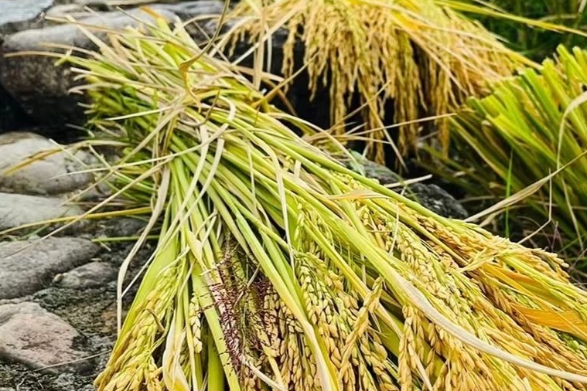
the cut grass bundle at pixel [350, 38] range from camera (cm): 168
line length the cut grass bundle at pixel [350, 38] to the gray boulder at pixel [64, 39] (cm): 54
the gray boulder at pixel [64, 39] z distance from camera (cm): 180
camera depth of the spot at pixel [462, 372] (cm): 105
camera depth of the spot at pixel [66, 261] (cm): 141
